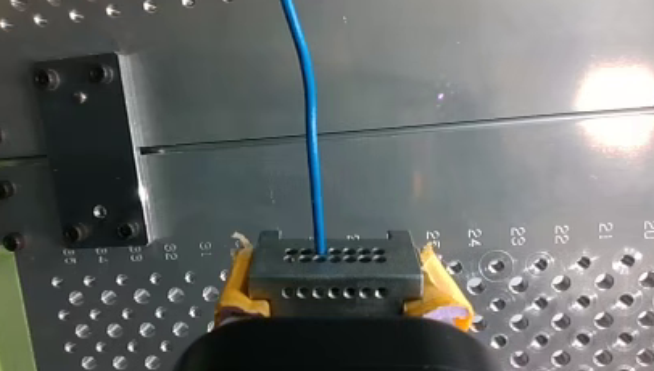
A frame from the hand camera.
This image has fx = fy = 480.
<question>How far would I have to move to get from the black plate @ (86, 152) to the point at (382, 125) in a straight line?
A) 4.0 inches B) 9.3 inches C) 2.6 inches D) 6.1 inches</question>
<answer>D</answer>
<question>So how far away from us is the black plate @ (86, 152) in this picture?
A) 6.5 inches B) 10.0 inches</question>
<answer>B</answer>
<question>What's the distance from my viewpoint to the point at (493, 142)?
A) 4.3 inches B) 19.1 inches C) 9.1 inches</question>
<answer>C</answer>
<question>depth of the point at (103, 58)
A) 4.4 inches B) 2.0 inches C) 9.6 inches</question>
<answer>C</answer>
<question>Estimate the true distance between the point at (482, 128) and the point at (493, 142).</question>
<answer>0.3 inches</answer>
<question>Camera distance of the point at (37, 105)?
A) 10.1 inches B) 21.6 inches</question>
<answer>A</answer>
